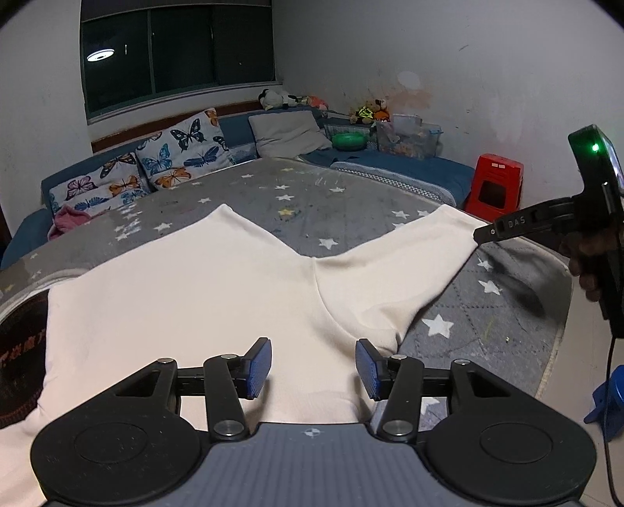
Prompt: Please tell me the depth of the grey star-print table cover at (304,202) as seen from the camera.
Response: 42.1 cm

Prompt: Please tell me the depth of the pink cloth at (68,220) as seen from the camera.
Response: 104.4 cm

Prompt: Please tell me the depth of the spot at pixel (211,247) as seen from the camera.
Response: 31.2 cm

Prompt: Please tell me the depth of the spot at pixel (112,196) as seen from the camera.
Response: 130.4 cm

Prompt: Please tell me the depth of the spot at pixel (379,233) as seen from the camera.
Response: 33.5 cm

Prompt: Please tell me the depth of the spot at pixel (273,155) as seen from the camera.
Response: 195.7 cm

